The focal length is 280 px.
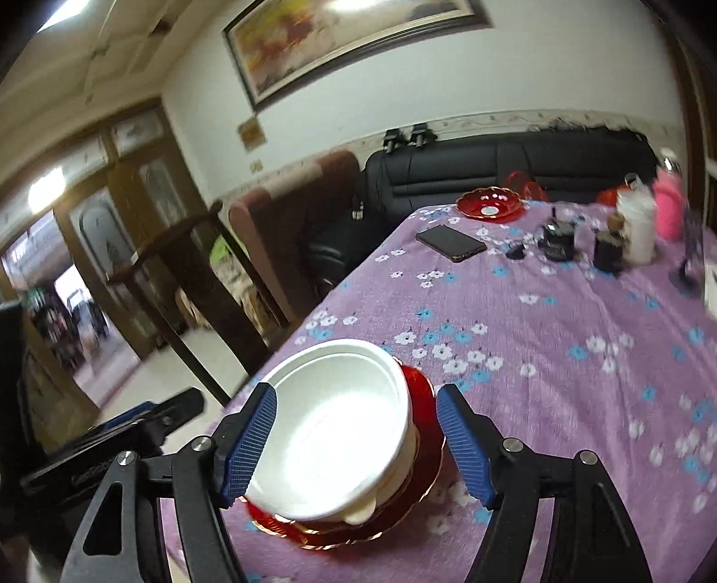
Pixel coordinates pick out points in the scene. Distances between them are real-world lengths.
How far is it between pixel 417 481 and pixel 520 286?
1.038 feet

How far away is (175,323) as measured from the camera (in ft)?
8.137

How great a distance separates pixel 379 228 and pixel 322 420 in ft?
4.734

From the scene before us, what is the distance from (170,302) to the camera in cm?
262.1

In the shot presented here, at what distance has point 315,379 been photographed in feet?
0.811

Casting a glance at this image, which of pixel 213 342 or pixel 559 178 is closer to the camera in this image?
pixel 559 178

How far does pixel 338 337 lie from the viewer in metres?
0.392

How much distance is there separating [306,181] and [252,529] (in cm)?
155.0

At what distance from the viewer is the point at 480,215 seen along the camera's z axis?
0.618 meters

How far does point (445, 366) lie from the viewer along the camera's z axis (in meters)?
0.303

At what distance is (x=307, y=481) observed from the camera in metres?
0.190

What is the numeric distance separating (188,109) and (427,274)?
328.2cm

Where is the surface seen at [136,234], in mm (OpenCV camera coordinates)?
(-2308, -649, 2241)

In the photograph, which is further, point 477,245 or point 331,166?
point 331,166

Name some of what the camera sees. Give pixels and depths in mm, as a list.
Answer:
- white bowl [341, 422]: 231 mm
- black sofa [523, 165]: 1144 mm
- purple flowered tablecloth [543, 326]: 295 mm

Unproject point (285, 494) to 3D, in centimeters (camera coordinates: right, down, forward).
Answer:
(-5.5, 15.0, 16.5)

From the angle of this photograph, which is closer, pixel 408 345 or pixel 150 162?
pixel 408 345

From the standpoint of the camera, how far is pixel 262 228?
4.215 feet
